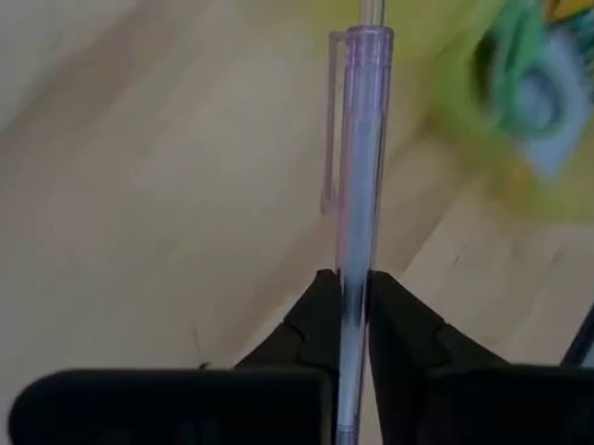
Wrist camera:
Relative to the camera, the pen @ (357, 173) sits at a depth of 9.4 centimetres.
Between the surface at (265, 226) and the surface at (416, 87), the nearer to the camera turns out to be the surface at (265, 226).
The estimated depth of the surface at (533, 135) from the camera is 23.9 centimetres.
